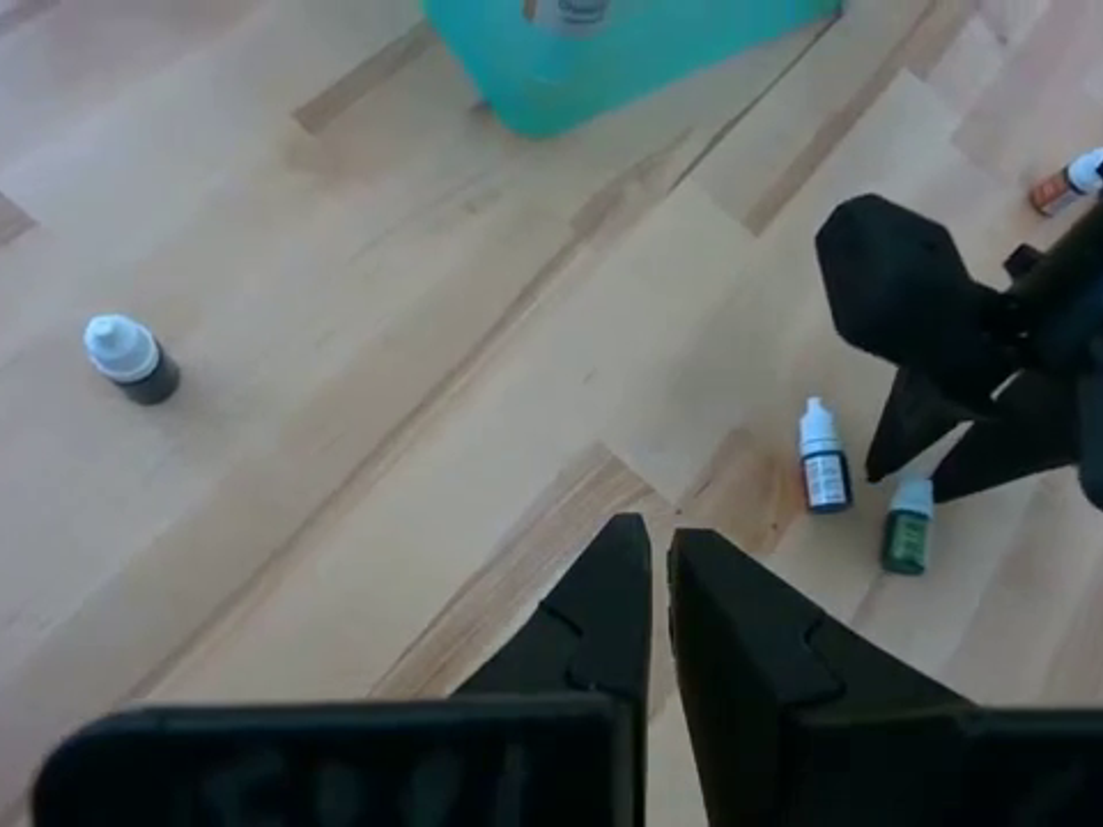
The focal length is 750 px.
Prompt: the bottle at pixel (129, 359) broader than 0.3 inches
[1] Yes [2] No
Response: [1] Yes

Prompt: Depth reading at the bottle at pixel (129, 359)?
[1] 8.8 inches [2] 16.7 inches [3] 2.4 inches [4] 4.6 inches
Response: [1] 8.8 inches

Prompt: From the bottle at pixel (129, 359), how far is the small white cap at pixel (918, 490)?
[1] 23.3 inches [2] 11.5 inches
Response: [2] 11.5 inches

